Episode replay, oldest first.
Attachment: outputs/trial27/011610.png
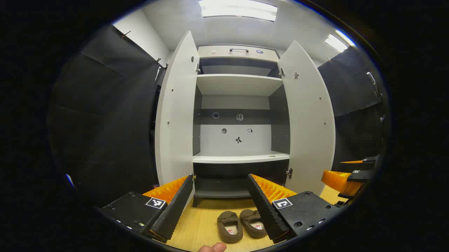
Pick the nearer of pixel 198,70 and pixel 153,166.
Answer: pixel 198,70
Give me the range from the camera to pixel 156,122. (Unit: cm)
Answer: 22.1 centimeters
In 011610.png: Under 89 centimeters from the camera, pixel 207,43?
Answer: yes
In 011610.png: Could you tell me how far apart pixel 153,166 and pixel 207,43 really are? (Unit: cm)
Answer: 125.8 centimeters
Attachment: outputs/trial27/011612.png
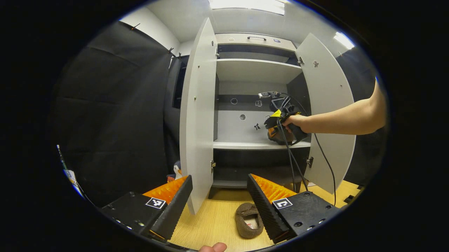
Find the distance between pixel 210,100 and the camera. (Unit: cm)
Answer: 39.5 centimeters
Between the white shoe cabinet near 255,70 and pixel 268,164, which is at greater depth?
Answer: pixel 268,164
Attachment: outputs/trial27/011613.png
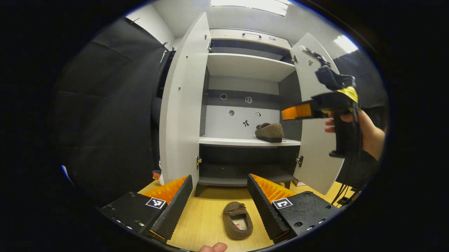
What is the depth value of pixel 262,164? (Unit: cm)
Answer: 63.6 centimeters
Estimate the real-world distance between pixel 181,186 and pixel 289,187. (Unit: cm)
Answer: 53.9 centimeters
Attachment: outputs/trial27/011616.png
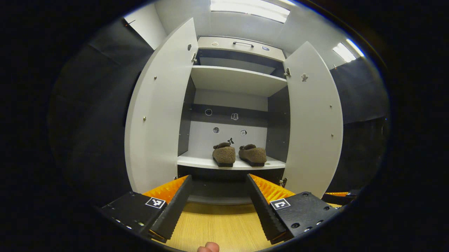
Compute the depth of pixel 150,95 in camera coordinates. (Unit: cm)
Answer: 19.5 centimeters
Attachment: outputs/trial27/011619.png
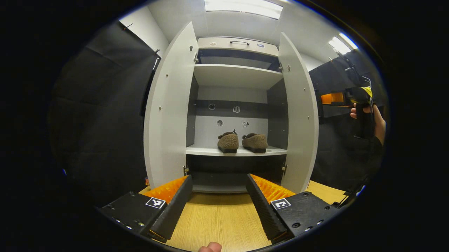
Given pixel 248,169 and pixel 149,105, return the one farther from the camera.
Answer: pixel 248,169
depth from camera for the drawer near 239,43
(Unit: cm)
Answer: 51.5 centimeters
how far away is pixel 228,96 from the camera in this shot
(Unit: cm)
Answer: 73.6 centimeters
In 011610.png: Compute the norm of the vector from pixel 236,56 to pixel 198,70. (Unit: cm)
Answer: 25.6 centimeters
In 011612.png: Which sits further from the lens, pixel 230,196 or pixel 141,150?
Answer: pixel 141,150
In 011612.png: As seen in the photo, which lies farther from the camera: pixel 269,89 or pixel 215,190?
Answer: pixel 269,89
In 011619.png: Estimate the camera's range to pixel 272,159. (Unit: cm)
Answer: 58.9 centimeters
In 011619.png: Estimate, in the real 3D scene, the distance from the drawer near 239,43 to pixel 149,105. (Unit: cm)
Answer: 68.7 centimeters
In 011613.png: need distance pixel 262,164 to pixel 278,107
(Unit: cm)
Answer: 45.3 centimeters
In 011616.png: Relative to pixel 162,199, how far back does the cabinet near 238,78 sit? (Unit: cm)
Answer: 45.7 centimeters
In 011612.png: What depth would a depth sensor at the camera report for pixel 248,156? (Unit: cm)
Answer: 67.9 centimeters
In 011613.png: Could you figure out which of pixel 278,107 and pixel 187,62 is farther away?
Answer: pixel 278,107
